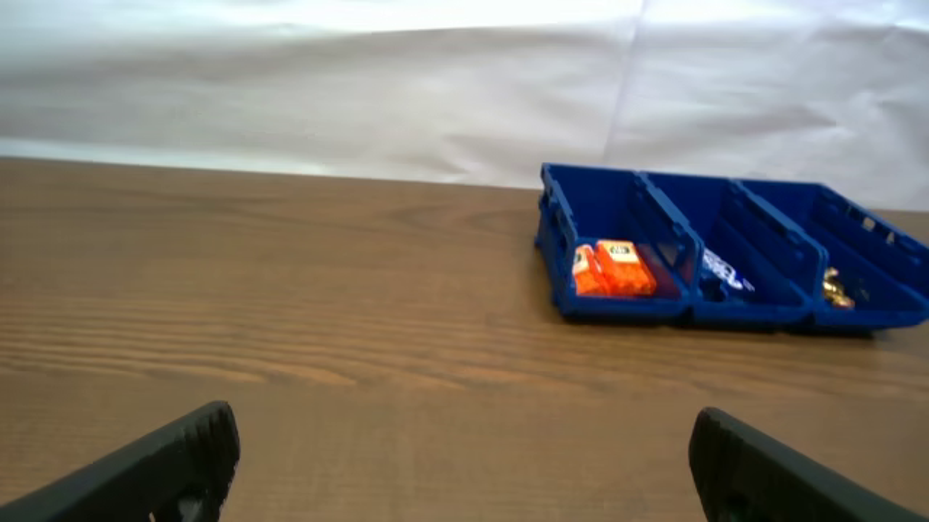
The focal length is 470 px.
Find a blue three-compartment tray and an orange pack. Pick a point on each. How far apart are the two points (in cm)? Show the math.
Blue three-compartment tray: pixel (786, 229), depth ≈ 38.7 cm
Orange pack: pixel (630, 282), depth ≈ 38.5 cm
Offset in the image plane ≈ 13.8 cm
Depth offset = 38.7 - 38.5 = 0.2 cm
Straight-line distance = sqrt(offset in the image plane^2 + depth offset^2) = sqrt(13.8^2 + 0.2^2) = 13.8 cm
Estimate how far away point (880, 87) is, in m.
0.548
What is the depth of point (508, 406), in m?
0.311
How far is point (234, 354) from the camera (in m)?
0.332
